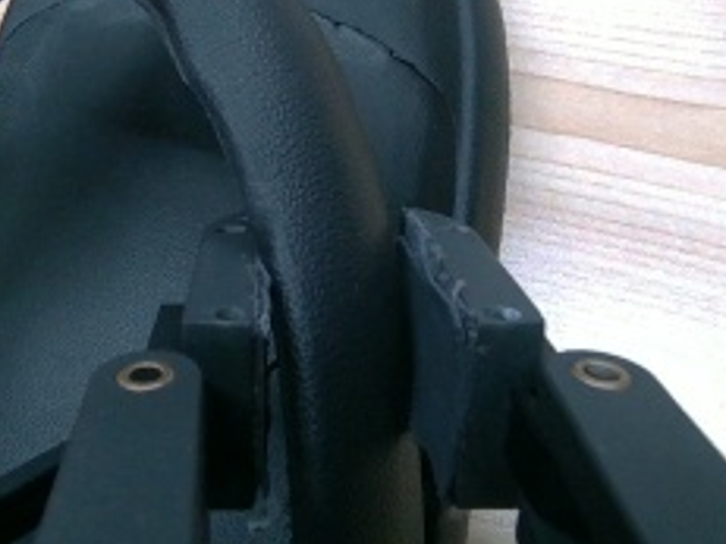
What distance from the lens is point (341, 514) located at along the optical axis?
0.08 metres

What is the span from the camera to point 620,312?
0.449ft

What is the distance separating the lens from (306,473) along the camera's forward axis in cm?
8.2

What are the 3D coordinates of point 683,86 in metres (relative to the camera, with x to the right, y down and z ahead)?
(0.066, -0.039, 0.150)

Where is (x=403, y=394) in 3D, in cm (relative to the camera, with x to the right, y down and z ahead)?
(0.5, 1.6, 9.0)

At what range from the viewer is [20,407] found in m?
0.13

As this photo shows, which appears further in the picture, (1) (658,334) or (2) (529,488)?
(1) (658,334)

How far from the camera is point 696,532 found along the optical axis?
0.180 ft

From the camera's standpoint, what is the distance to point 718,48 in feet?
0.50

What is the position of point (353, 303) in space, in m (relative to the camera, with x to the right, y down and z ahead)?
(-0.001, 0.004, 0.084)

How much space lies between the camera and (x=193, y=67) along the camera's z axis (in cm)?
8.5

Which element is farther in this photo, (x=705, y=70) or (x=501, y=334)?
(x=705, y=70)

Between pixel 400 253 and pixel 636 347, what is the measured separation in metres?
0.07

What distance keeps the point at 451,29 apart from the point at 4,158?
0.346 feet

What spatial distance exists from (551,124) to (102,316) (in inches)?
4.03

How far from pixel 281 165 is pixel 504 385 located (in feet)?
0.12

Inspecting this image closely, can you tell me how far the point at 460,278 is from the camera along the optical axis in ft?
0.27

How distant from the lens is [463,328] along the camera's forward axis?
0.245 ft

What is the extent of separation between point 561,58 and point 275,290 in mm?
102

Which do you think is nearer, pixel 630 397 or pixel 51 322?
pixel 630 397

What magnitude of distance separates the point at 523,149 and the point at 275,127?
0.260ft
